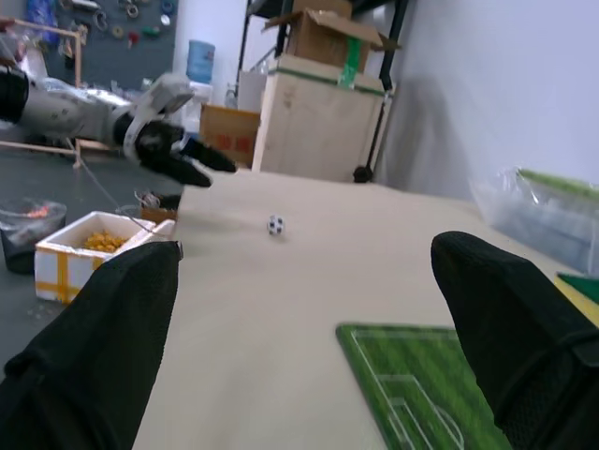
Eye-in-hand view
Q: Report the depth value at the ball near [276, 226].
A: approx. 46.2 cm
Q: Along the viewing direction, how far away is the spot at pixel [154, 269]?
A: approx. 8.4 cm
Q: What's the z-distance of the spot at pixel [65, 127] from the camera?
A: approx. 41.9 cm
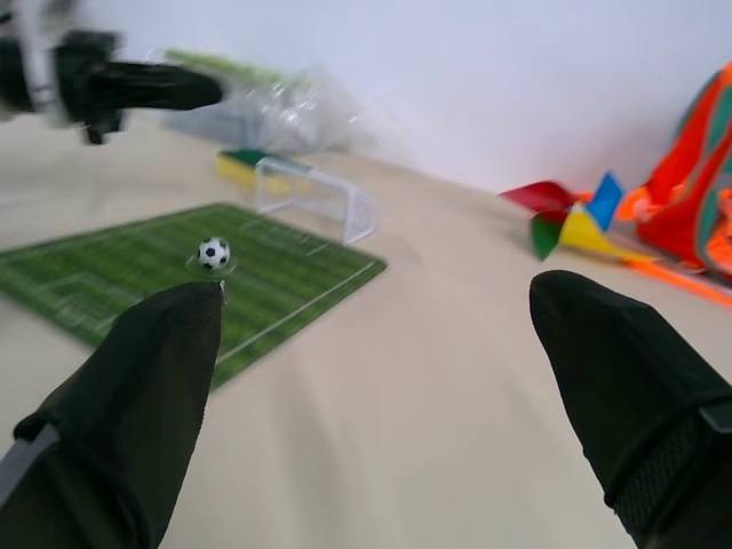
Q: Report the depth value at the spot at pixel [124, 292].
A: approx. 28.6 cm
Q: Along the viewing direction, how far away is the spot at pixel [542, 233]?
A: approx. 51.0 cm
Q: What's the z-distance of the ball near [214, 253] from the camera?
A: approx. 33.6 cm
